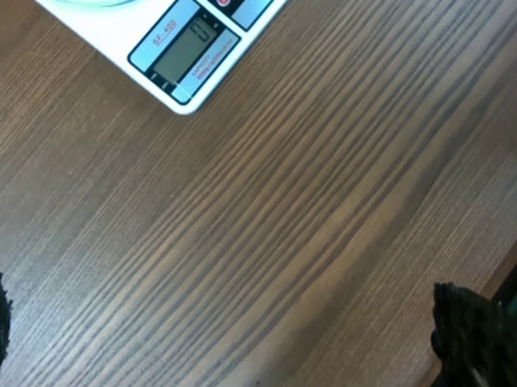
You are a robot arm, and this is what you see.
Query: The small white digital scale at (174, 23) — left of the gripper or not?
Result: Yes
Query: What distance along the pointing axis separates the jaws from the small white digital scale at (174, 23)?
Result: Still 0.268m.
